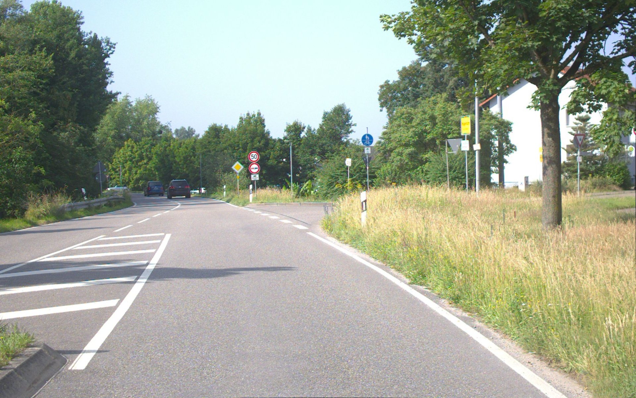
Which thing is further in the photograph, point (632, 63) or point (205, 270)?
point (632, 63)

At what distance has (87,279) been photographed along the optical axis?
48.6ft

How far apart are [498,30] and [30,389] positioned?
15.4m

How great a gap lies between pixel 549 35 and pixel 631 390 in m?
12.9

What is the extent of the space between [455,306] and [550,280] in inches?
43.1

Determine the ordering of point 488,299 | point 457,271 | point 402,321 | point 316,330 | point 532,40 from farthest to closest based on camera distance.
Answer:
point 532,40 → point 457,271 → point 488,299 → point 402,321 → point 316,330

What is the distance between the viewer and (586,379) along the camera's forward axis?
7976 millimetres

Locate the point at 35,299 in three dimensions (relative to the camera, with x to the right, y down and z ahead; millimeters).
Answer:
(-3061, 1131, 12415)

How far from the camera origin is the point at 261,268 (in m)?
16.4

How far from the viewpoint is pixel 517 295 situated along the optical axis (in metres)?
10.9

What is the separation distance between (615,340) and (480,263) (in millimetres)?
5491

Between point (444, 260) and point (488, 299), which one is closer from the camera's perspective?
point (488, 299)

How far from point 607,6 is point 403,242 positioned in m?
5.33

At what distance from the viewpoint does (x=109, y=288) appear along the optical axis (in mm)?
13509

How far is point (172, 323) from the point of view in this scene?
1070cm

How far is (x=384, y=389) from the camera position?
7.60 metres

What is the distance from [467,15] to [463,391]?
14.6 m

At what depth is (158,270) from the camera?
16.2 m

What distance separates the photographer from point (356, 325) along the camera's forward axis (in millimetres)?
10522

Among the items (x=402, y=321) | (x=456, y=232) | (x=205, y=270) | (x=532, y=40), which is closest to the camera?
(x=402, y=321)

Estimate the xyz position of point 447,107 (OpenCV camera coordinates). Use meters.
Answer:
(7.26, -4.82, 62.87)

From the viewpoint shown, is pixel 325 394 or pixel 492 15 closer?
pixel 325 394

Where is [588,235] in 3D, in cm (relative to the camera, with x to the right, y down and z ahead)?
(391, 58, 1631)
